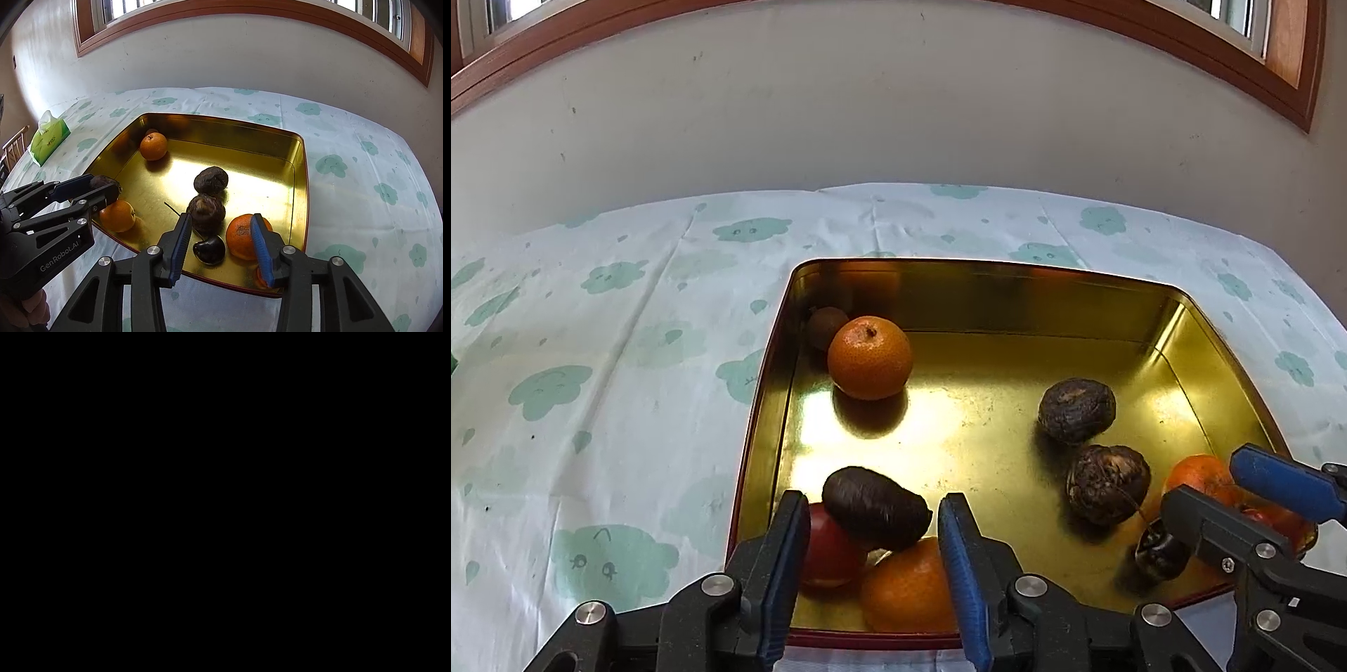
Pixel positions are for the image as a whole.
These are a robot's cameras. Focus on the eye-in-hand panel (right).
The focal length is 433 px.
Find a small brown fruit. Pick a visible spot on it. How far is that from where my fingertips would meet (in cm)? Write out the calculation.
Where the fingertips would meet: pixel (871, 503), depth ≈ 13.1 cm
Small brown fruit: pixel (824, 325), depth ≈ 22.3 cm
Ahead = object depth - fingertip depth = 22.3 - 13.1 = 9.2 cm
Right of the fingertips ≈ -2.4 cm
Down from the fingertips ≈ -6.9 cm
Straight-line distance = √(ahead² + right² + down²) = √(9.2² + (-2.4)² + (-6.9)²) = 11.7 cm
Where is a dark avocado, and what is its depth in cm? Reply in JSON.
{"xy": [877, 508], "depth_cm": 12.1}
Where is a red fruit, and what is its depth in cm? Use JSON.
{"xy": [830, 551], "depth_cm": 13.5}
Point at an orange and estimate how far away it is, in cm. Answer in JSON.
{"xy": [908, 586], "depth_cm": 12.4}
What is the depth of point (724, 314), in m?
0.263
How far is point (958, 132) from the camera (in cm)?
46.4
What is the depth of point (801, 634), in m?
0.099
